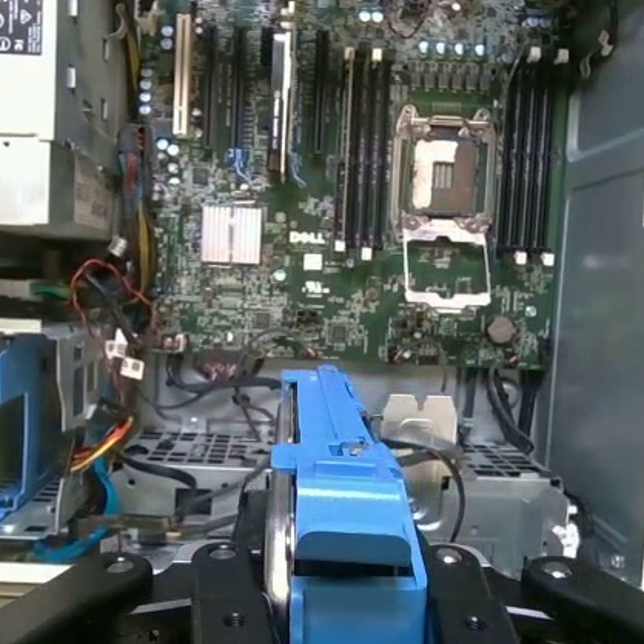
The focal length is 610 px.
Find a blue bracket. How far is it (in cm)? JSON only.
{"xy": [359, 623], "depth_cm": 9.8}
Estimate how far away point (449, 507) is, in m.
0.39
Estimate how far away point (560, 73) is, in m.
0.45
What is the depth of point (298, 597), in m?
0.10
